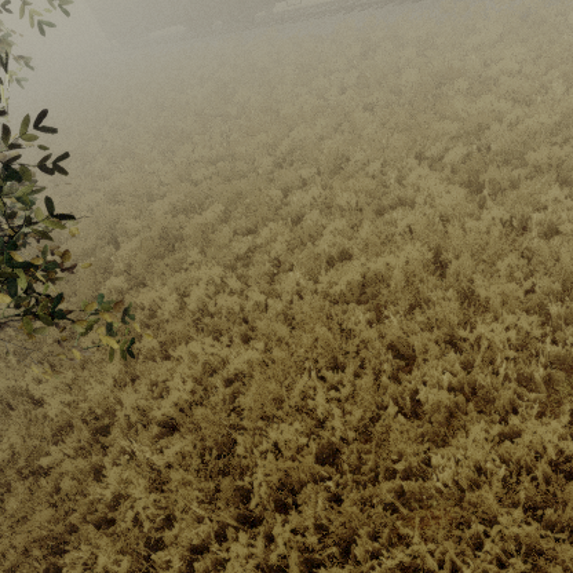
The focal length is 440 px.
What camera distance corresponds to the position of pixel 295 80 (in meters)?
15.7

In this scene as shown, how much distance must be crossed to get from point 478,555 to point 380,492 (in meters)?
0.99

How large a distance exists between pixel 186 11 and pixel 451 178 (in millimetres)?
28767

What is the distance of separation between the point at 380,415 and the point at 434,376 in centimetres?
81

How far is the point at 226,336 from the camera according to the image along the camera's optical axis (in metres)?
6.63

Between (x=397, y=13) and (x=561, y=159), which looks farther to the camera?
(x=397, y=13)

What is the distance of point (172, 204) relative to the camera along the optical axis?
11.3 meters

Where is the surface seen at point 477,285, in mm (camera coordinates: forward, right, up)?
(5799, 2618, 6)

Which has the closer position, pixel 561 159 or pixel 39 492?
pixel 39 492

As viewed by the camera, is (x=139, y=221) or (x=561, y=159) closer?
(x=561, y=159)

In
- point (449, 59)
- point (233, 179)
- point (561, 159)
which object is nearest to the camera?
point (561, 159)

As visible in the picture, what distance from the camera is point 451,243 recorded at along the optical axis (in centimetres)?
622

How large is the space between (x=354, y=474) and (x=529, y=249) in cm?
376

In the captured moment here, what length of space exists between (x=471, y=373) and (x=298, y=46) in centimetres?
1901

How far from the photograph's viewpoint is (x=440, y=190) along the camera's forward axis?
7309mm

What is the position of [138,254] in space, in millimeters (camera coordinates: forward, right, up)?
(9487, -3026, 665)

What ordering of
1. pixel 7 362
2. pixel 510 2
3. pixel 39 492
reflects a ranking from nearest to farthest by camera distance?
pixel 39 492 → pixel 7 362 → pixel 510 2

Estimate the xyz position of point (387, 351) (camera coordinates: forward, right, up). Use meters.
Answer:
(5.67, 1.35, -0.86)

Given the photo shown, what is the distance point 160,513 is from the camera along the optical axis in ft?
15.6

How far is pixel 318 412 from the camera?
191 inches

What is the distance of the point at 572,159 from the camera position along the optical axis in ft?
22.4

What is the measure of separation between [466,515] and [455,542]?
0.27 meters

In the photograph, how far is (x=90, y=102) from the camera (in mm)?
27739
